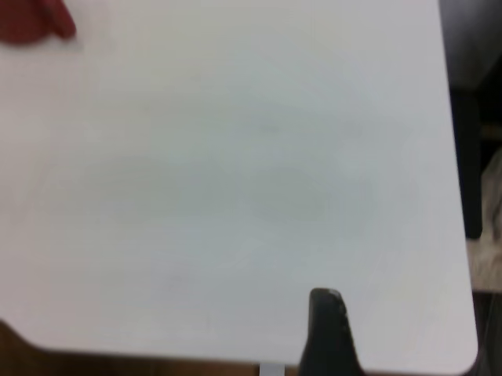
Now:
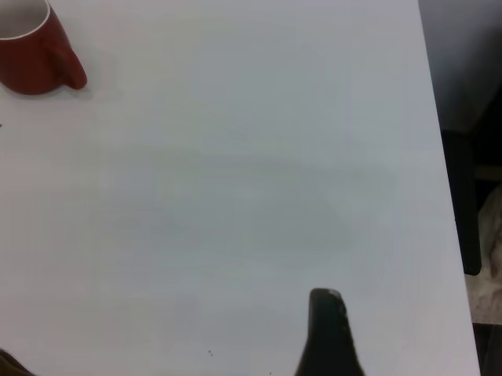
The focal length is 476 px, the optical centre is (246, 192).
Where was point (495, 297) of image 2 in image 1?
[495, 262]
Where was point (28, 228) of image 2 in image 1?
[19, 188]
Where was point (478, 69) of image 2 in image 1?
[491, 22]
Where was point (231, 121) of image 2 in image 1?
[232, 76]
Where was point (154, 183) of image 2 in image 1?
[150, 143]
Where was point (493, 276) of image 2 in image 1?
[495, 241]
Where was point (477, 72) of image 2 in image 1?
[490, 25]
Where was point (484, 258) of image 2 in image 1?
[486, 222]
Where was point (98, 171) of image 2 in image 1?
[91, 128]
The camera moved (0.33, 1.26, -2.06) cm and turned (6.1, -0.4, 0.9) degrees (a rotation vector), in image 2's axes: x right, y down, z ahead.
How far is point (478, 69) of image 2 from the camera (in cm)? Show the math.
In image 1: (491, 22)
Lens distortion: small
With the camera's turn undone = (491, 22) rotated by (-6.1, 0.4, -0.9) degrees = (485, 73)
Parallax in x = 485 − 478 = 7 px, too small to triangulate
Depth by eye ≈ 86.1 cm
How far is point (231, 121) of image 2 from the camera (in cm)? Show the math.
In image 1: (232, 76)
Lens distortion: small
With the camera's turn undone = (232, 76) rotated by (-6.1, 0.4, -0.9) degrees = (234, 129)
Parallax in y = 129 − 121 = 8 px, too small to triangulate
Depth by eye ≈ 55.7 cm
